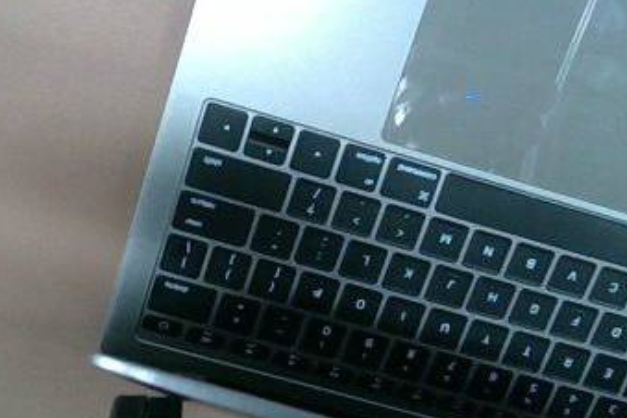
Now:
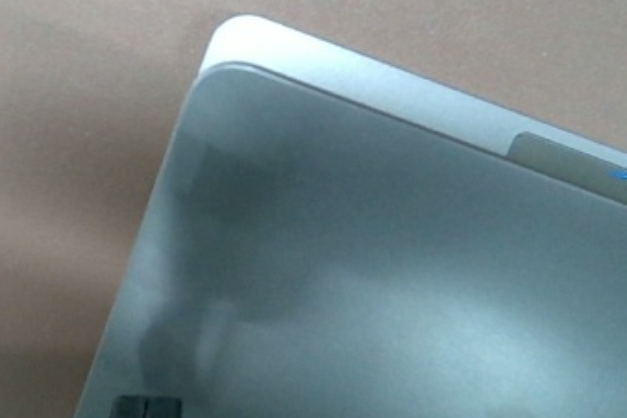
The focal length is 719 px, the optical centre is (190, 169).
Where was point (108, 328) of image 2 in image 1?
[169, 98]
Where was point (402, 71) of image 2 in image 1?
out of view
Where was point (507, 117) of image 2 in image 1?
out of view
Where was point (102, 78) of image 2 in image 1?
out of view
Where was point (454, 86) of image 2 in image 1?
out of view
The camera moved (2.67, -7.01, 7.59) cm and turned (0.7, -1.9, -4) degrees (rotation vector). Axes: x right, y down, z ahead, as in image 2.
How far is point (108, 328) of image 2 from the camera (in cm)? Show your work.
In image 1: (169, 98)
Lens distortion: small
Without the rotation = (169, 98) rotated by (-0.7, 1.9, 4) degrees = (198, 106)
Parallax in y = 106 - 328 = -222 px
Pixels from centre = 106 - 169 = -63 px
Depth = (focal length * move down - pixels from centre * move ahead) / parallax = (719 * (-7.01) - (-63) * 7.59) / (-222) = (-5040.19 - (-478.17)) / (-222) = -4562.02 / (-222) = 20.5 cm
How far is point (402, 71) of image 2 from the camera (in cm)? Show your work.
In image 1: out of view, so can't triangulate
Depth by eye: about 18.7 cm
